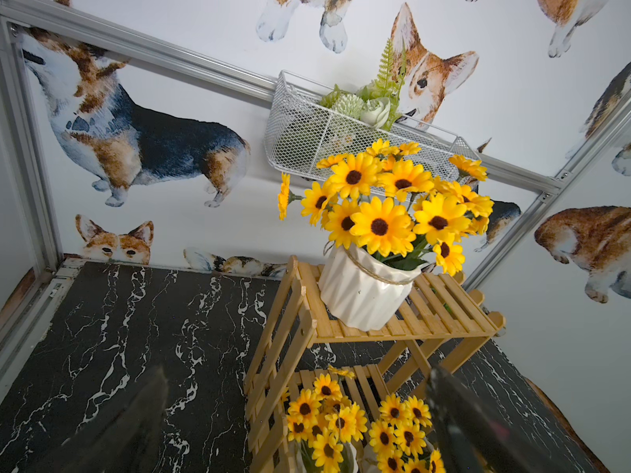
Q: Camera-to-spot at pixel (98, 146) range in cm?
A: That's 44.4 cm.
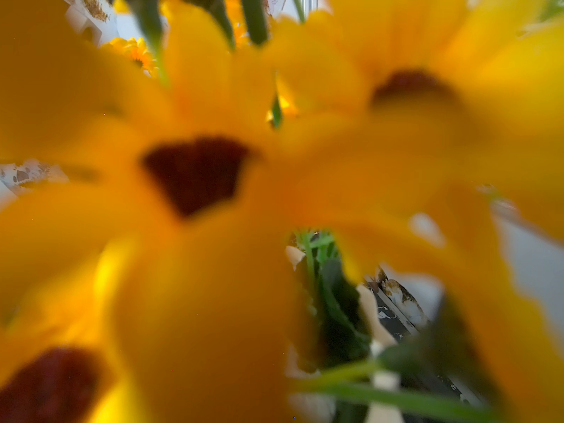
Q: Camera-to-spot at pixel (151, 387) range in cm?
A: That's 8.7 cm.
